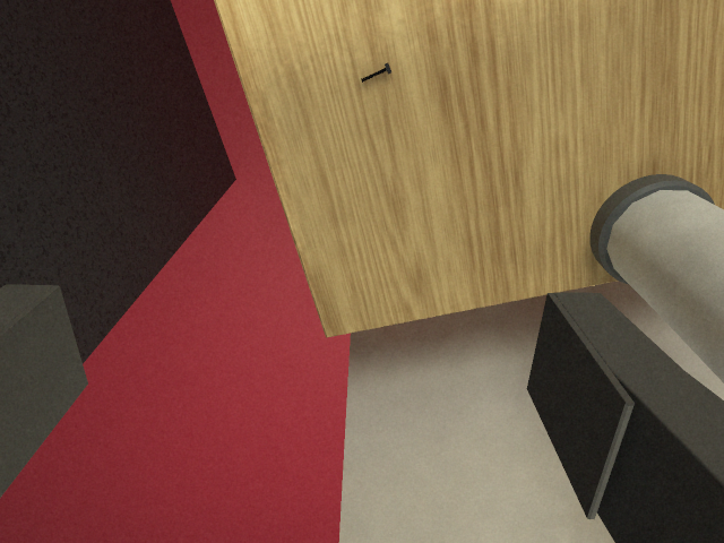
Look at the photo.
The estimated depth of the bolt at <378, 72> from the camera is 340 millimetres.
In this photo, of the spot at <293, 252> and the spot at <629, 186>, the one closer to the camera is the spot at <629, 186>.
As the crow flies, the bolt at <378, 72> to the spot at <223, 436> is 1469 millimetres.
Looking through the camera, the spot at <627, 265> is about 352 millimetres away.
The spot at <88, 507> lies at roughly 1730 millimetres from the camera.
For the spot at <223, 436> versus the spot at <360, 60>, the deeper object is the spot at <223, 436>.
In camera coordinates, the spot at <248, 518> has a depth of 1750 millimetres.
